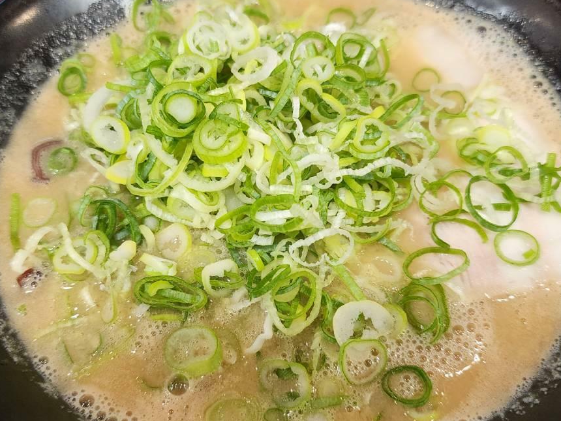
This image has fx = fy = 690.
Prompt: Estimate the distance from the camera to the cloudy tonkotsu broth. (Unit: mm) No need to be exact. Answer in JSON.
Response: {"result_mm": 176}

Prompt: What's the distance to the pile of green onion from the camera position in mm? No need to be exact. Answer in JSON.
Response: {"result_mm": 176}

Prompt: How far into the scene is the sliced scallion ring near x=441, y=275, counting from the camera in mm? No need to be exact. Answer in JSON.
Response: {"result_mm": 178}

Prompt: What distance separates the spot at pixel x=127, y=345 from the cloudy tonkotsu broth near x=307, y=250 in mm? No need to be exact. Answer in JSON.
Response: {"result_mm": 50}

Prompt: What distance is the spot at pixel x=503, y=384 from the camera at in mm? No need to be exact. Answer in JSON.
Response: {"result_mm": 161}

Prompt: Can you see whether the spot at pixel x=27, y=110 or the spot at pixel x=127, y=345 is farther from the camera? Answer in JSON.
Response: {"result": "spot at pixel x=27, y=110"}

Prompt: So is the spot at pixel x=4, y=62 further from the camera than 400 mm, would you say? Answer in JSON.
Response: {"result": false}

